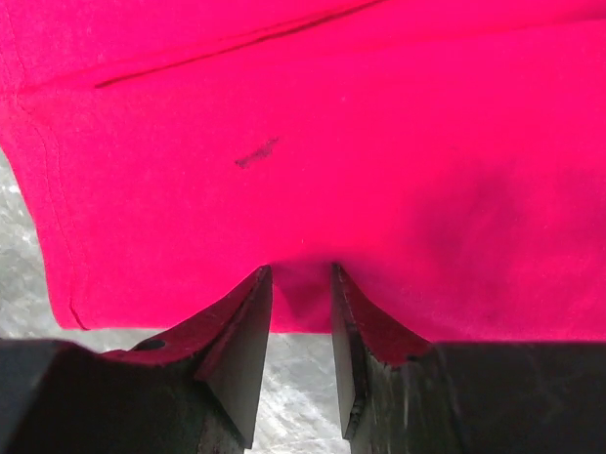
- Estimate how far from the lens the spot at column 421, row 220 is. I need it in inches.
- Close to 5.2 inches.
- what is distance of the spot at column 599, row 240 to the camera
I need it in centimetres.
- 11.7 centimetres from the camera.
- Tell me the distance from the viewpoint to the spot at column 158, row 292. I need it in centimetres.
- It's about 17.5 centimetres away.
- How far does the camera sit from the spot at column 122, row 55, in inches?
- It's about 5.6 inches away.
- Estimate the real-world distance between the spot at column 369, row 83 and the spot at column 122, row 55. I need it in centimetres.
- ~9.1 centimetres
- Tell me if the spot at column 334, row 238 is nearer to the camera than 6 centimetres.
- No.
